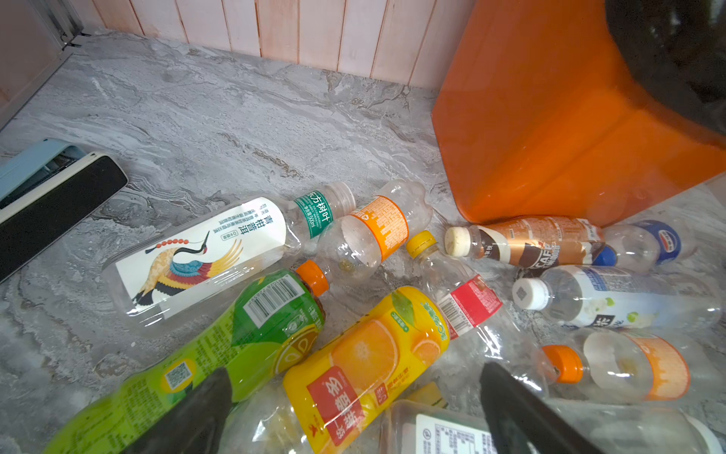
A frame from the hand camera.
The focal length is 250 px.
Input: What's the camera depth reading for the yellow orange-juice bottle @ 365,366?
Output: 0.18 meters.
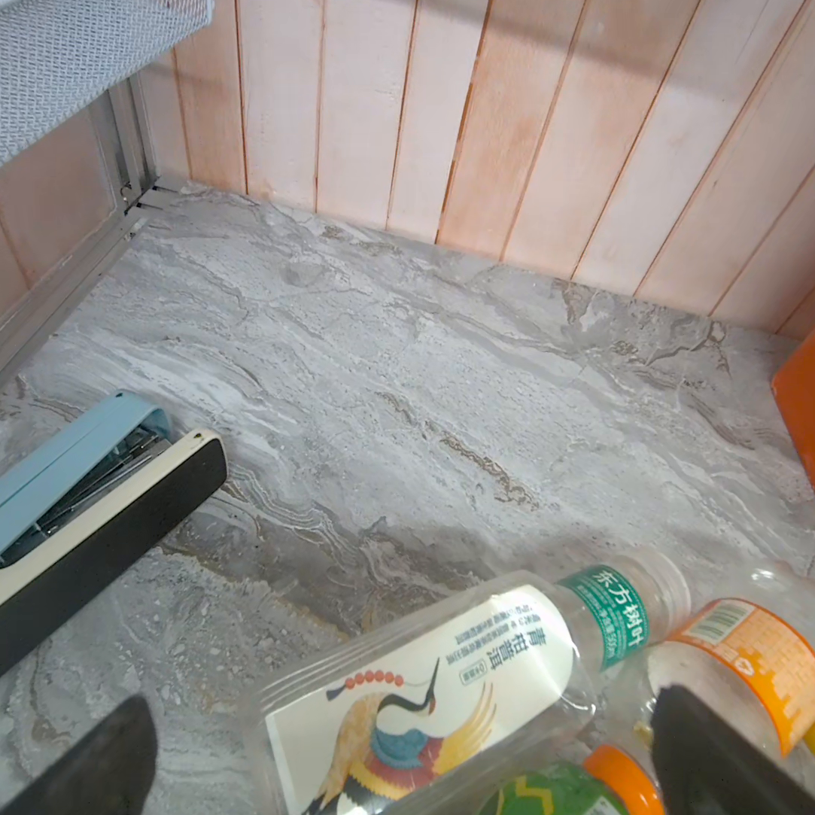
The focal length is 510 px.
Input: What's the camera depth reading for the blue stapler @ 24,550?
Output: 0.21 meters.
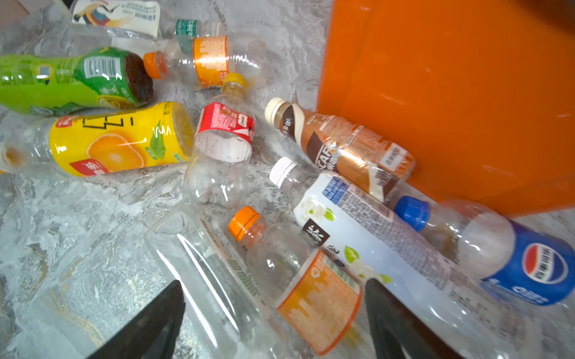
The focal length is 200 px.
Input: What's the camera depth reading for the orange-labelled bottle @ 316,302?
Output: 0.14 meters.
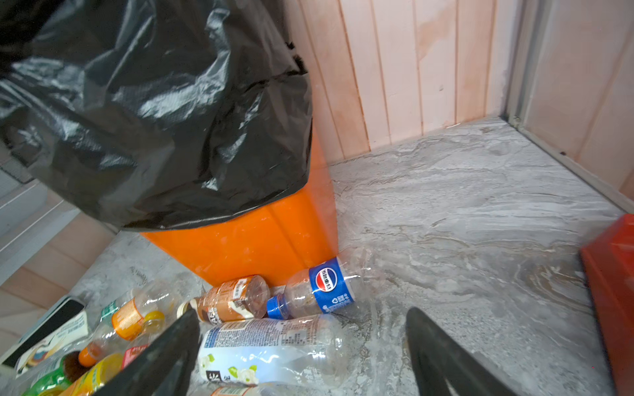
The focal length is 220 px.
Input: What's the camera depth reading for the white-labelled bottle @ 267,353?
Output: 0.23 meters.
